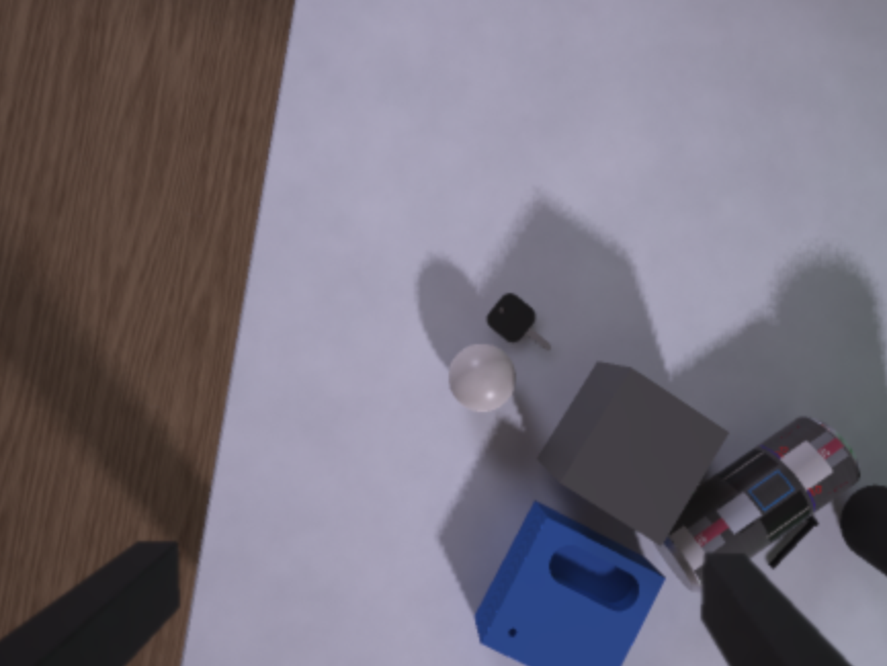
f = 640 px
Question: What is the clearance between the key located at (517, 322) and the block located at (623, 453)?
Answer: 3.2 cm

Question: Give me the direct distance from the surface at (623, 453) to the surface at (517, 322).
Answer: 11.1 cm

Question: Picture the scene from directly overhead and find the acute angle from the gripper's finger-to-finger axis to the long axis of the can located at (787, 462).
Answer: 33 degrees

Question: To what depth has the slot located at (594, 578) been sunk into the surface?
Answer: 1.3 cm

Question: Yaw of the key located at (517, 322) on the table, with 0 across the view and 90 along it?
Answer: 39 degrees

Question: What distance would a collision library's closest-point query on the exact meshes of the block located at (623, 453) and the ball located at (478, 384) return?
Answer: 4.3 cm

